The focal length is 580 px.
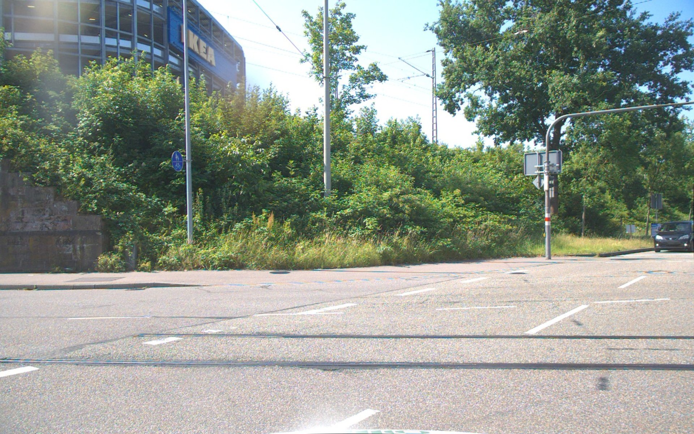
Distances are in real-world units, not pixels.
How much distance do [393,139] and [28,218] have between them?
2210 cm

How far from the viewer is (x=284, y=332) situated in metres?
8.07

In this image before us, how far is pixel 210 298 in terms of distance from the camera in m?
12.1

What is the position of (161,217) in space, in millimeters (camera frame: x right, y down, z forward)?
(-6443, 114, 19610)

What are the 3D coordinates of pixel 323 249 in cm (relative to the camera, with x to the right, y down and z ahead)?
(-94, 112, 1906)

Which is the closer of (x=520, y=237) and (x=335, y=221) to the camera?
(x=335, y=221)

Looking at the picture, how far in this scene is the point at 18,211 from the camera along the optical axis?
18.1 metres

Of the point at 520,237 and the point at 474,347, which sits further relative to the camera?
the point at 520,237

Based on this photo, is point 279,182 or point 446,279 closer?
point 446,279

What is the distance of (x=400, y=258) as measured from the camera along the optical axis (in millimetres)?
19957

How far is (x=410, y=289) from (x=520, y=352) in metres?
6.64

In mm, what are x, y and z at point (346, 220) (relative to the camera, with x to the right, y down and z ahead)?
(-211, 225, 21066)

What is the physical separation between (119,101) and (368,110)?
57.1ft

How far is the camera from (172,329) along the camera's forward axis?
8.36m

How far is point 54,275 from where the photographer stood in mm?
17287

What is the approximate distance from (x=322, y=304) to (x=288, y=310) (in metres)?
0.87

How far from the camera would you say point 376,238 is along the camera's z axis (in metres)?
20.8

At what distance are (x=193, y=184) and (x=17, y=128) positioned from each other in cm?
633

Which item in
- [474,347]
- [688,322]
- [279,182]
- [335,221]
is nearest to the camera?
[474,347]

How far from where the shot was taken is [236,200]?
67.2 feet

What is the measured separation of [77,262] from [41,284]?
9.14 ft

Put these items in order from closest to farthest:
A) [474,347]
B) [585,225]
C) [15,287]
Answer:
[474,347]
[15,287]
[585,225]

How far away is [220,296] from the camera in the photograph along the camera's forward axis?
12.5 metres
